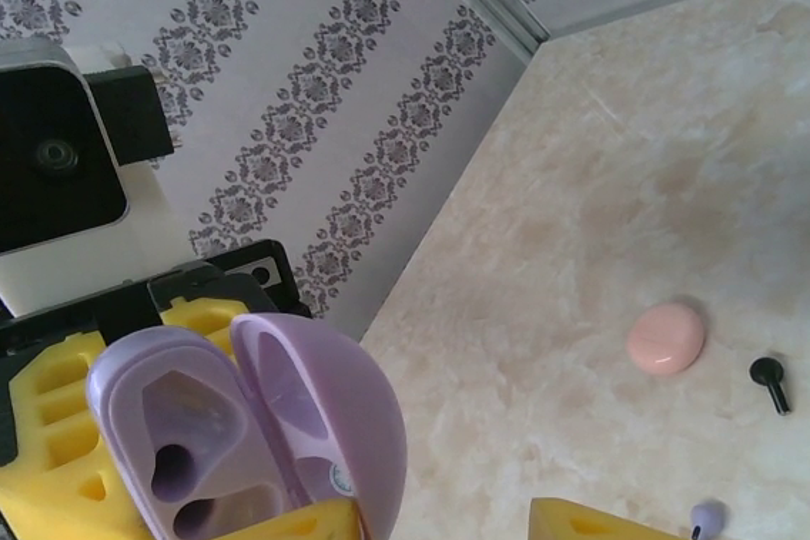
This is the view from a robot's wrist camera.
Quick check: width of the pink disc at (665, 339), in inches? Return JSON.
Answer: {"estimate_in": 1.9}
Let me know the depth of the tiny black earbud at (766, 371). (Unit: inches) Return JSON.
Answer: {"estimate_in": 11.7}
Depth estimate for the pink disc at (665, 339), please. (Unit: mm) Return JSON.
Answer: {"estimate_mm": 348}
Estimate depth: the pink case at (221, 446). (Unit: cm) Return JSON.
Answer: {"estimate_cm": 9.1}
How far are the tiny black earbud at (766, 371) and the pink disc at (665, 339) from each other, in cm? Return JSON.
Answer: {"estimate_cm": 6.2}
